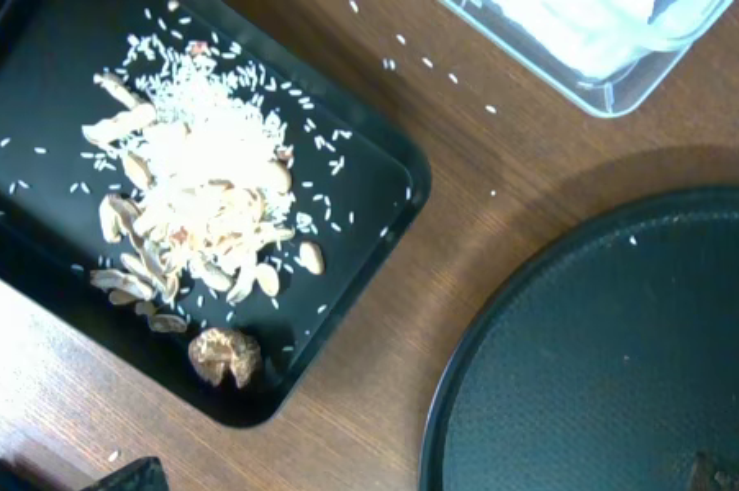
Query: how far left-right is the black rectangular tray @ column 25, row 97 relative to the hand
[centimetres] A rough figure will do. Digits only. Count left as positive.
Result: +24
Query: How far is the black rectangular tray beyond where the jaws currently end, along the gripper axis? [centimetres] A rough figure will do. Digits only.
Result: 25
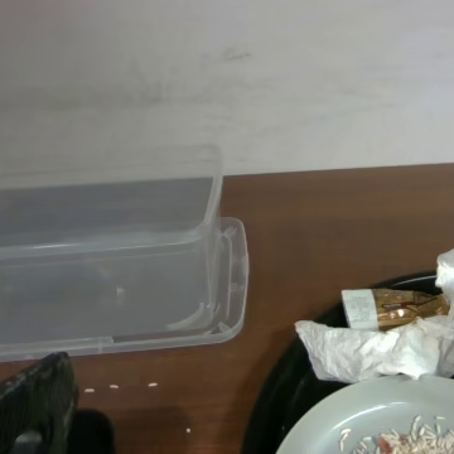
Query: how far left-right is the pale grey plate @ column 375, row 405 relative to the hand
[centimetres] A rough figure will do. Digits only. Count left as positive.
Result: -6
Query: How far is the pale grey plate beyond where the jaws currently end, along the gripper axis? [centimetres] A rough figure will do. Digits only.
Result: 11
